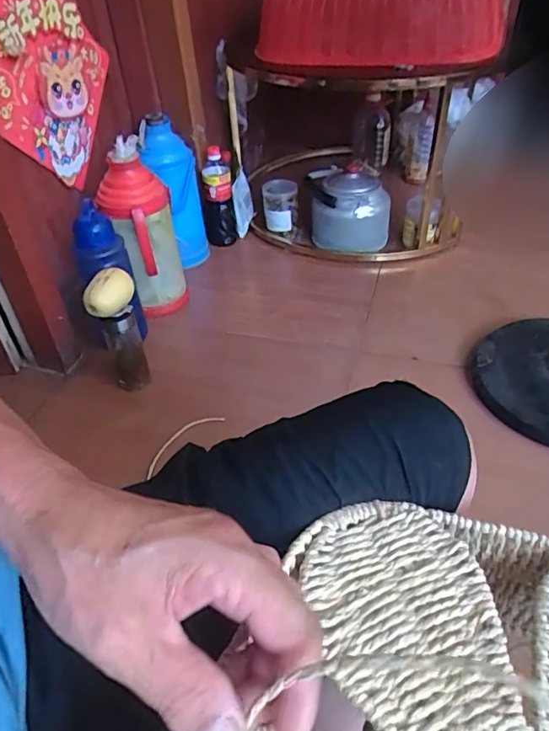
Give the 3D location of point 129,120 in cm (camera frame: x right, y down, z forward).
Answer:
(-32.8, -55.6, 120.2)

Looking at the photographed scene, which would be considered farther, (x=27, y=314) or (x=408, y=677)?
(x=27, y=314)

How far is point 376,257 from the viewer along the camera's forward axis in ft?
4.622

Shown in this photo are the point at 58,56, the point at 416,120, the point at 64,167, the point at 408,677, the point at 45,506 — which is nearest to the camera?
the point at 45,506

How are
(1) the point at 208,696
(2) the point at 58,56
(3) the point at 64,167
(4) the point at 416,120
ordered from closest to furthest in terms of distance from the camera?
1. (1) the point at 208,696
2. (2) the point at 58,56
3. (3) the point at 64,167
4. (4) the point at 416,120

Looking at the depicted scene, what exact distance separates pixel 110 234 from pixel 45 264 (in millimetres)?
149

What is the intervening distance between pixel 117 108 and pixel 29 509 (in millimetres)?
1179

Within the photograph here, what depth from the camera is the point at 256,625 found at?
22.5 centimetres

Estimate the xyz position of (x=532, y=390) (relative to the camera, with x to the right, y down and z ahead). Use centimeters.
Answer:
(48.5, 4.6, 99.9)

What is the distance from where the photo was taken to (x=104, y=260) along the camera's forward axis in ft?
3.404

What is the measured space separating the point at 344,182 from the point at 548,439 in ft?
2.594

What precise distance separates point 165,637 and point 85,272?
92.6 cm

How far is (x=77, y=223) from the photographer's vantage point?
101.0 centimetres

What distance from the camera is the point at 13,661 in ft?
0.995

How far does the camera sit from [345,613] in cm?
30.3

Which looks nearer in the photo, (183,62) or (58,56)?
(58,56)

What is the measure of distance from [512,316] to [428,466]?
952mm

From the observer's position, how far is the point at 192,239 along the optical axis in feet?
4.426

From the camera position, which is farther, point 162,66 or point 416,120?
point 416,120

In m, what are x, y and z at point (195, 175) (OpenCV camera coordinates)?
(-0.195, -0.469, 1.310)

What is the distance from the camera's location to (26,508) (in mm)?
239

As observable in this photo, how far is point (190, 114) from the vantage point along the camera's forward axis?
123.2cm

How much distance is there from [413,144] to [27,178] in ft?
4.174
